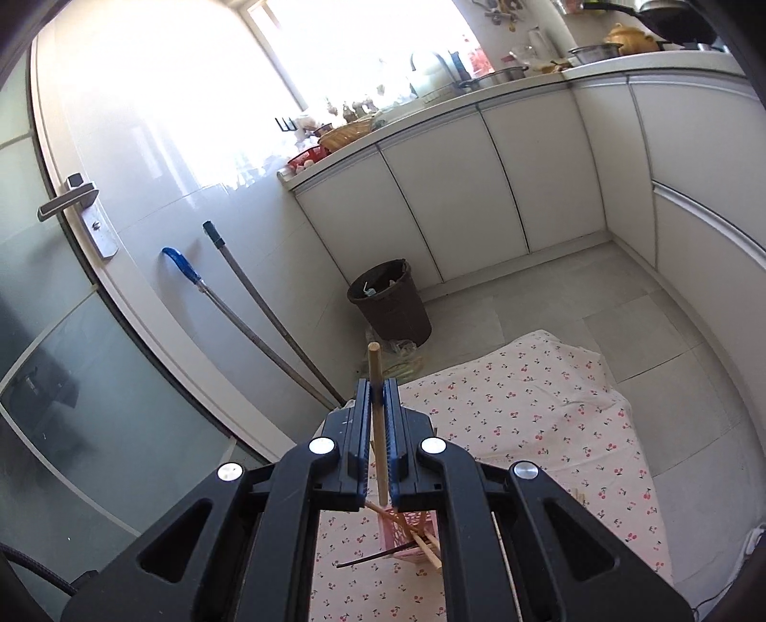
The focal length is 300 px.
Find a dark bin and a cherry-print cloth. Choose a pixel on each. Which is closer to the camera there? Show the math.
Dark bin: at (395, 312), depth ≈ 106.0 cm
Cherry-print cloth: at (538, 400), depth ≈ 45.0 cm
Comparison: 45.0 < 106.0
Answer: cherry-print cloth
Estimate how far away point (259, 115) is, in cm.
102.5
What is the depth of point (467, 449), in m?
0.451
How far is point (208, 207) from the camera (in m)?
0.693
